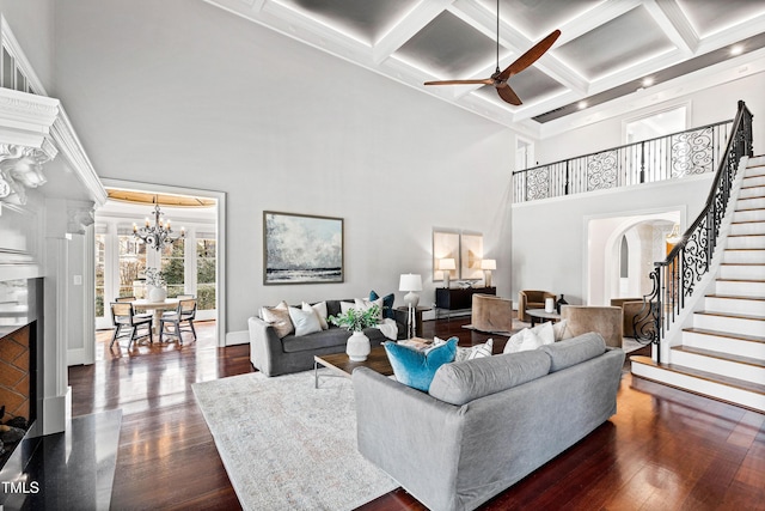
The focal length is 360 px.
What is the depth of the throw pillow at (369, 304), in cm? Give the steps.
Edges: (354, 306), (382, 306)
Physical size ~ 39.2 cm
Size in pixels = 382 - 354 = 28 px
Depth = focal length * physical size / size in pixels = 360 * 39.2 / 28 = 504.0 cm
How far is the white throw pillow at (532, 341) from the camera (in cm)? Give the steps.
Edges: (520, 344), (544, 344)
Physical size ~ 17.5 cm
Size in pixels = 544 - 520 = 24 px
Depth = focal length * physical size / size in pixels = 360 * 17.5 / 24 = 262.5 cm
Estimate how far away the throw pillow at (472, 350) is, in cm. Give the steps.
Edges: (456, 353), (493, 346)
Physical size ~ 26.9 cm
Size in pixels = sqrt((493 - 456)**2 + (353 - 346)**2) = 38 px
Depth = focal length * physical size / size in pixels = 360 * 26.9 / 38 = 254.8 cm
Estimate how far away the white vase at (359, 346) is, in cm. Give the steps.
Edges: (357, 331), (357, 361)
Physical size ~ 28.8 cm
Size in pixels = 361 - 331 = 30 px
Depth = focal length * physical size / size in pixels = 360 * 28.8 / 30 = 345.6 cm
